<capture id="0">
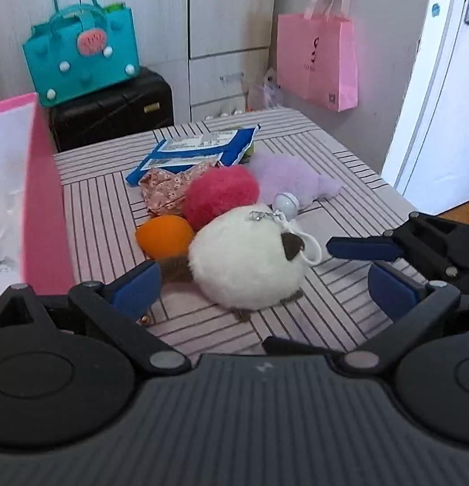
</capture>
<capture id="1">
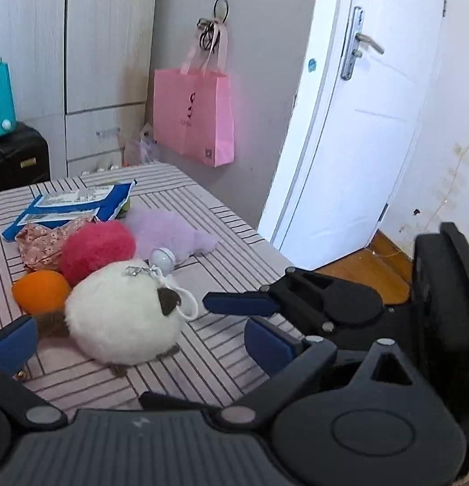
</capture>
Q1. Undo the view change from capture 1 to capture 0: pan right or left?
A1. Right

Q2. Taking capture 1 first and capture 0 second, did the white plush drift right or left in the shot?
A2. Right

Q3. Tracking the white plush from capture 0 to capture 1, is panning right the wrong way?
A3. Yes

